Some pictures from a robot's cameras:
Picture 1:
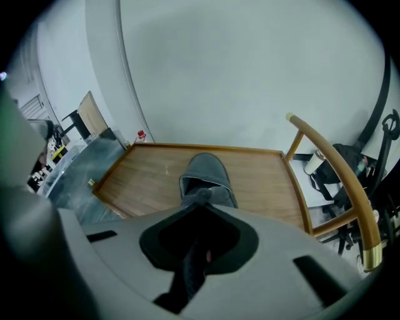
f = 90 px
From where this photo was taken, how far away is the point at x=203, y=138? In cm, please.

51.3 cm.

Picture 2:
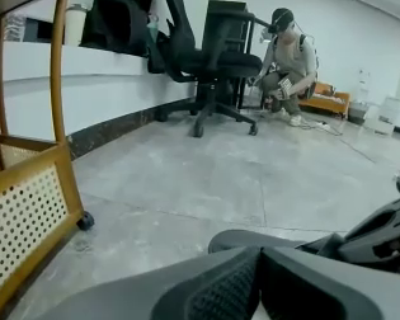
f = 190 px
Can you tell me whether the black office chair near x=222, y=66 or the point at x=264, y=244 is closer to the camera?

The point at x=264, y=244.

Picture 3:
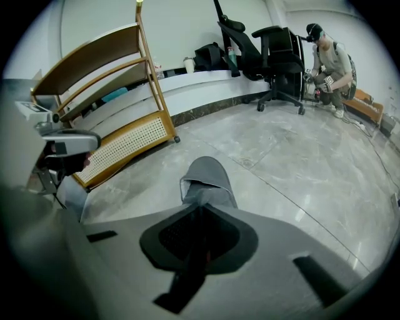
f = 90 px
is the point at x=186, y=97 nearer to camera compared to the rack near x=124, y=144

No.

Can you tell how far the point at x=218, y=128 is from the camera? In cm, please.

57.7 cm.

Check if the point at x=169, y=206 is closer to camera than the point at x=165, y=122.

Yes.

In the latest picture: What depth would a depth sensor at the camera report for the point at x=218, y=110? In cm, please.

91.1 cm.

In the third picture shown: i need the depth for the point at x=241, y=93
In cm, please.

94.5 cm.

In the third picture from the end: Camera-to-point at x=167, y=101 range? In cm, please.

39.5 cm.

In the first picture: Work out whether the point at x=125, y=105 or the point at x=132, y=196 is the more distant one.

The point at x=125, y=105.

